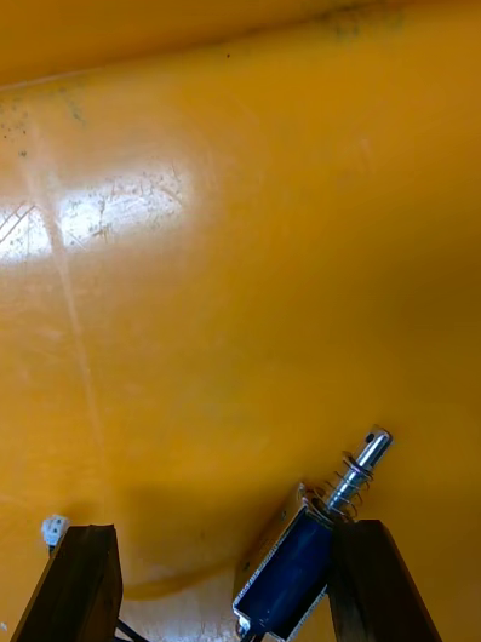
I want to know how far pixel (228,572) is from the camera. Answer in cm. I'd estimate 11.9 cm.
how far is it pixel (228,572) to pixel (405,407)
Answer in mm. Somewhere around 60 mm.
